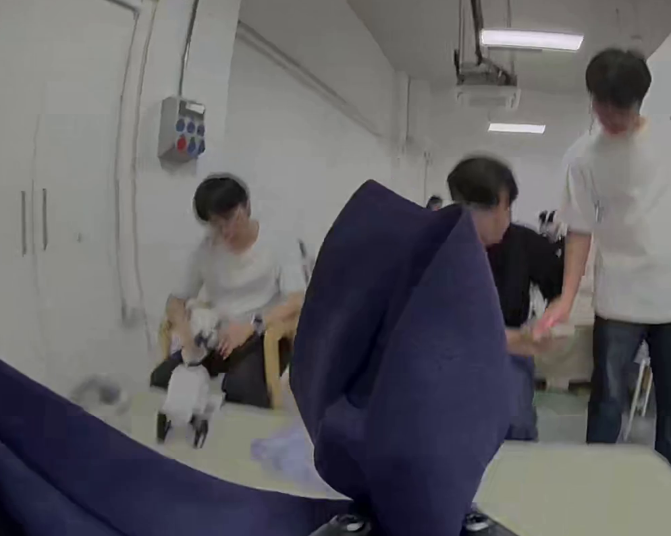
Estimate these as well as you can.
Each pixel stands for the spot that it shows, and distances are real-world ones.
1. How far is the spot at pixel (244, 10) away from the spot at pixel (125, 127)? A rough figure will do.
3.0 m
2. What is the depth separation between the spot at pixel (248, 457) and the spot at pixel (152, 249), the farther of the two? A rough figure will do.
1.5 m
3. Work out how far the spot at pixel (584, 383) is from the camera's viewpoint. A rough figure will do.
2.1 m
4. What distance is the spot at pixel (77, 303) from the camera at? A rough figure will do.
1.7 m
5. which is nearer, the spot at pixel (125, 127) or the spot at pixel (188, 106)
the spot at pixel (125, 127)
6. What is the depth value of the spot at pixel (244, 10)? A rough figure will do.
4.0 m
